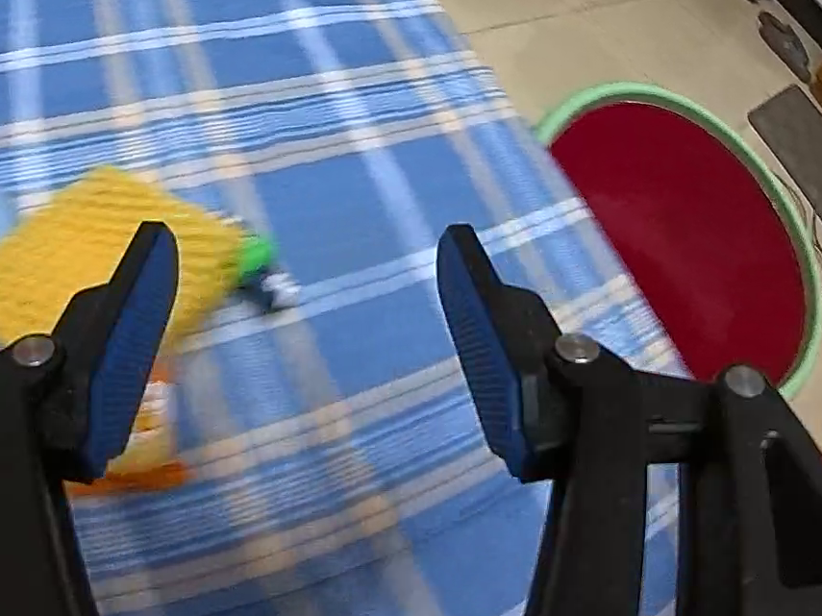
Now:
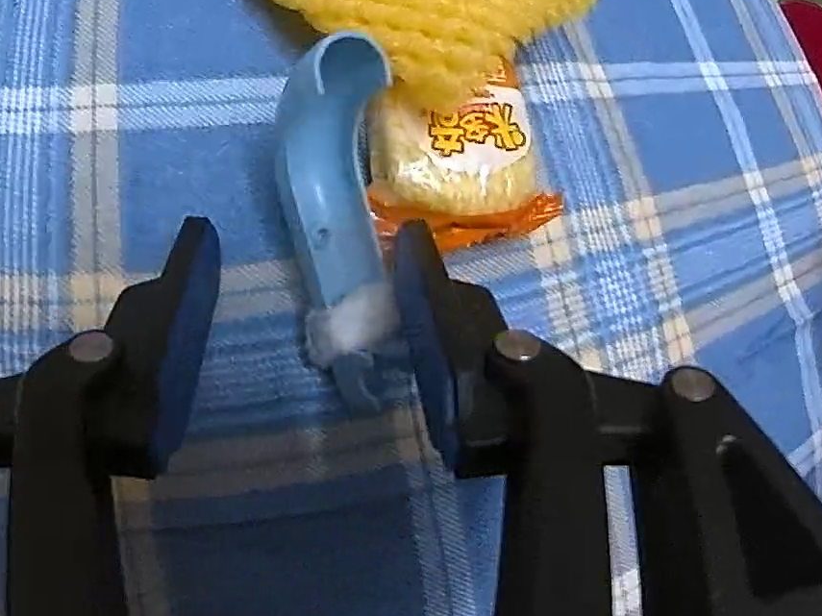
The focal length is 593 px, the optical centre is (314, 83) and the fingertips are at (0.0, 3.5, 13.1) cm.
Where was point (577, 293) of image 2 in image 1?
[255, 493]
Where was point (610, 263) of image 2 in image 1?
[289, 466]
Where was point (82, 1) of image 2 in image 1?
out of view
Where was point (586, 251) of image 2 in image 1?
[263, 460]
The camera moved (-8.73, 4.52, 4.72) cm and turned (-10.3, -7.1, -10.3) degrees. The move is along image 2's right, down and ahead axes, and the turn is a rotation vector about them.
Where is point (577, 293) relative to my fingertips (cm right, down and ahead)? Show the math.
Same point in image 1: (255, 493)
Lens distortion: too large to triangulate
Depth: about 13.7 cm
Right of the camera: about 6.9 cm
Down from the camera: about 5.5 cm
From the fingertips = (right, down, depth) - fingertips = (6.9, 5.5, 13.7) - (0.0, 3.5, 13.1) = (6.9, 2.0, 0.6) cm
Between the fingers? no
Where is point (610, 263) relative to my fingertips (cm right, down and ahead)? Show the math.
Same point in image 1: (289, 466)
Lens distortion: too large to triangulate
Depth: about 14.3 cm
Right of the camera: about 8.2 cm
Down from the camera: about 5.0 cm
From the fingertips = (right, down, depth) - fingertips = (8.2, 5.0, 14.3) - (0.0, 3.5, 13.1) = (8.2, 1.5, 1.2) cm
Between the fingers? no
